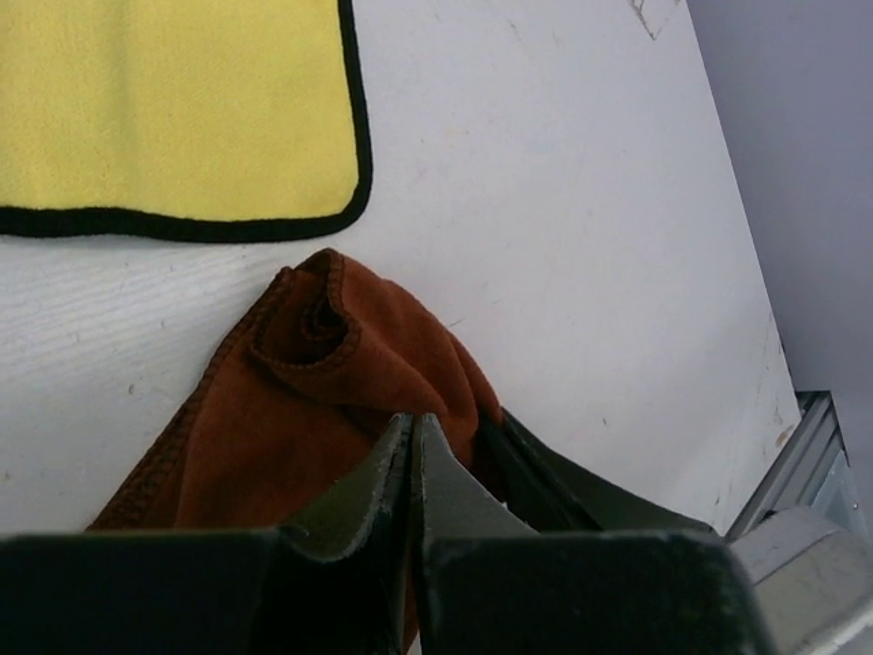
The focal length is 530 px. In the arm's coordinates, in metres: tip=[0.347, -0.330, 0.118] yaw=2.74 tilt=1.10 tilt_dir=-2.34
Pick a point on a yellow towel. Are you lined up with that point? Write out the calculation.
Yellow towel: at (165, 119)
Where the gripper would land if it went straight down: (300, 415)
Offset right in the image ~ -0.056 m
Offset up in the image ~ 0.117 m
Image right, in the arm's axes = (cos(yaw), sin(yaw)) = (cos(2.74), sin(2.74)) = (-0.920, 0.391)
Image up, in the arm's axes = (-sin(yaw), cos(yaw)) = (-0.391, -0.920)
Move = offset right * image right + offset up * image up = -0.056 * (-0.920, 0.391) + 0.117 * (-0.391, -0.920) = (0.006, -0.130) m
Goal = tip + move = (0.347, -0.330) + (0.006, -0.130) = (0.353, -0.460) m
Length of the move = sqrt(0.006**2 + (-0.130)**2) = 0.130 m
Lined up (within 0.02 m)? 0.130 >= 0.02, so no
